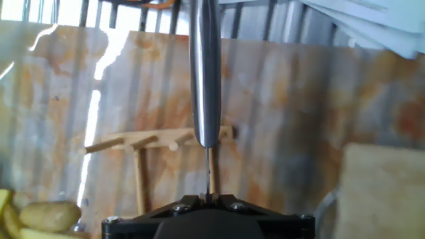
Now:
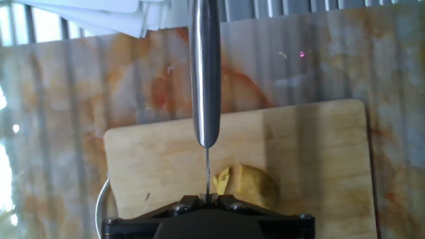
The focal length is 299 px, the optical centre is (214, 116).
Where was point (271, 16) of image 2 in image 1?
out of view
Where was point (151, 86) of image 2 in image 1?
[402, 110]
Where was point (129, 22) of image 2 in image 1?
[403, 41]
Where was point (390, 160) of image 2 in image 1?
out of view
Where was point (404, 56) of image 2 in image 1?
out of view
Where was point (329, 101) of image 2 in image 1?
out of view
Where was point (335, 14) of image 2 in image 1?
out of view
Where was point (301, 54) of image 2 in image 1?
out of view
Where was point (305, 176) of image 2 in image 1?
out of view
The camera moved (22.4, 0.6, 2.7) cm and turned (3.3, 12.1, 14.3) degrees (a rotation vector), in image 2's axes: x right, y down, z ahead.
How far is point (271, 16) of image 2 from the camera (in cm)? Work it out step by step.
Same point in image 1: out of view, so can't triangulate
Estimated depth ≈ 40.1 cm
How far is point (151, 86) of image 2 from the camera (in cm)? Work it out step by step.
Same point in image 1: (402, 110)
Lens distortion: small
With the camera's turn undone = (402, 110) rotated by (-3.3, -12.1, -14.3) degrees = (319, 93)
Disparity in x = 319 - 151 = 168 px
Pixels from centre = 319 - 214 = 105 px
Depth = (focal length * move right - pixels from centre * move ahead) / disparity = (299 * 22.4 - 105 * 2.7) / 168 = (6697.6 - 283.5) / 168 = 6414.1 / 168 = 38.2 cm
